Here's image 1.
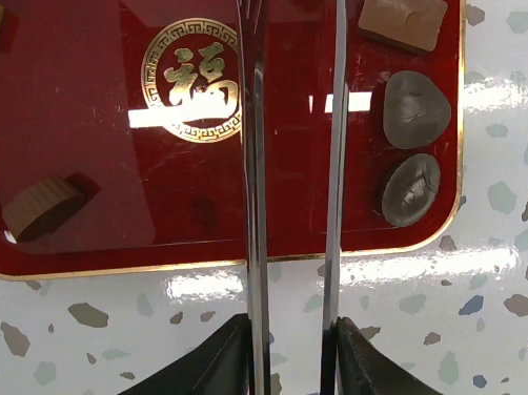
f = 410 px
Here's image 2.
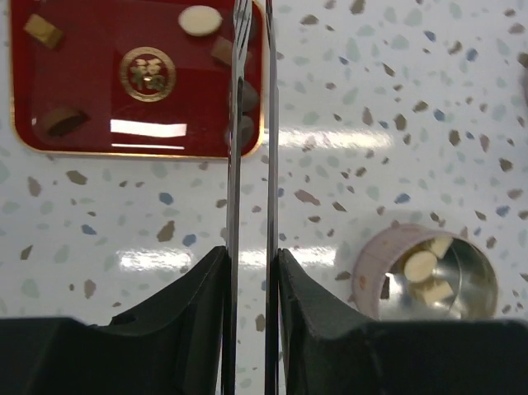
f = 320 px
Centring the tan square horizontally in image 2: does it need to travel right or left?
right
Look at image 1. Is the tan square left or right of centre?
right
